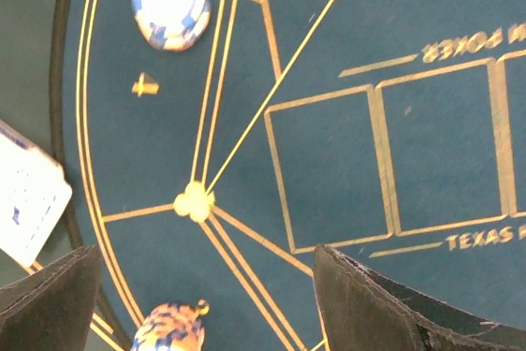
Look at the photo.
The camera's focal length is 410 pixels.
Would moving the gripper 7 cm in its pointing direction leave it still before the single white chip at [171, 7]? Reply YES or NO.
YES
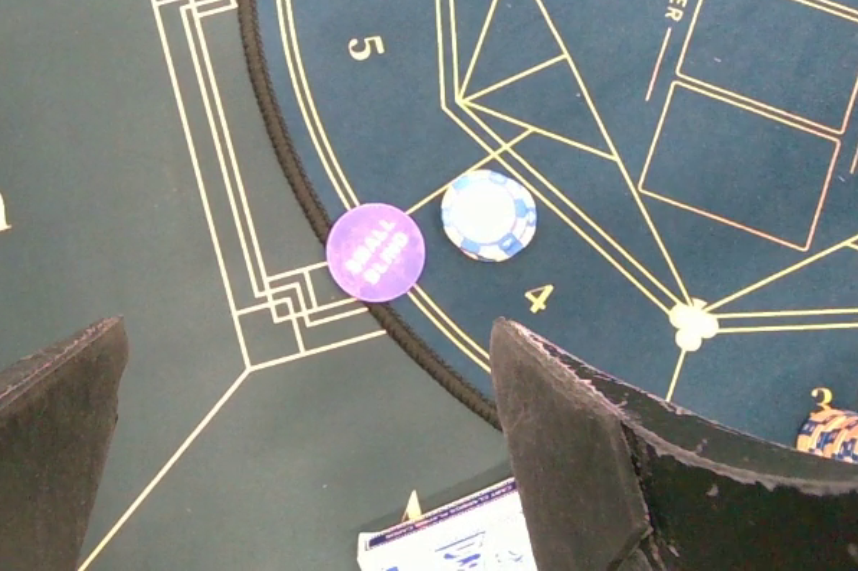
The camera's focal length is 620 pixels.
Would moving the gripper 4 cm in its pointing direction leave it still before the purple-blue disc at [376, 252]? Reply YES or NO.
YES
